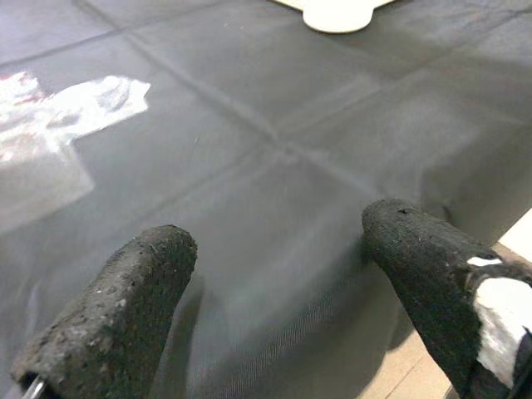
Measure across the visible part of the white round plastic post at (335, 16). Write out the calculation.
Real size ≈ 5.2 cm
Endpoints: (303, 16), (371, 16)
Apparent size = 371 - 303 = 68 px
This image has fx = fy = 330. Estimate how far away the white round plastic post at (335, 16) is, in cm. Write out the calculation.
Depth = focal length × real size / apparent size = 330 × 5.2 / 68 = 25.2 cm
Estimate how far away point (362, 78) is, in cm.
20.7
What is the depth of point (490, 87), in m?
0.196
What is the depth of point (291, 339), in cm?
11.3
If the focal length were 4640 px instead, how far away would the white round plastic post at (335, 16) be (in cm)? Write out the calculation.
Depth = focal length × real size / apparent size = 4640 × 5.2 / 68 = 354.8 cm
